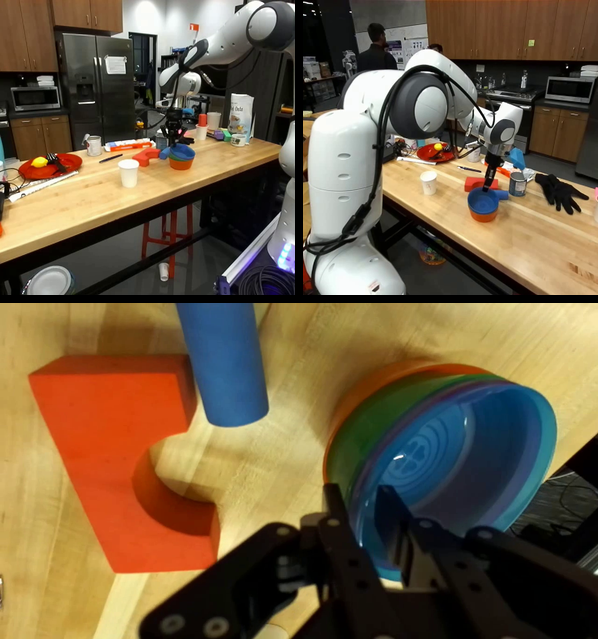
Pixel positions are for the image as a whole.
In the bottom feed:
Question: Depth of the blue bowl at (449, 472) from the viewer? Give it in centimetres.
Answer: 22.6 cm

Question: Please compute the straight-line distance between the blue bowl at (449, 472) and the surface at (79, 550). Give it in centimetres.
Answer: 30.4 cm

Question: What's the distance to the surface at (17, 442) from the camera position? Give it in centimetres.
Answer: 23.7 cm

